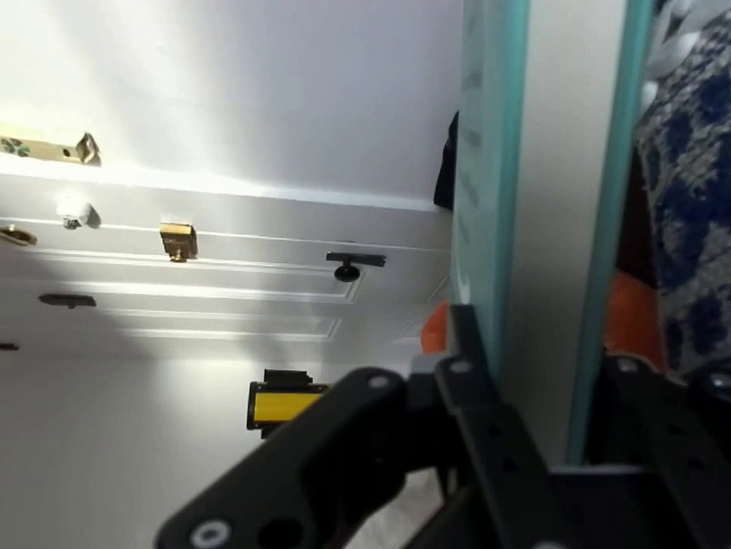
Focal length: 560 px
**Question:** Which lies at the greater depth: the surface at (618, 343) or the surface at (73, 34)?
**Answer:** The surface at (73, 34)

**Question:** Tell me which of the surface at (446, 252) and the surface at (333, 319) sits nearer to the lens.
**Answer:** The surface at (446, 252)

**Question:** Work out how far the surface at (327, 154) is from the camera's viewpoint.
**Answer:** 950 mm

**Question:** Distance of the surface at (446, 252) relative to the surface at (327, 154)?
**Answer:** 400 mm

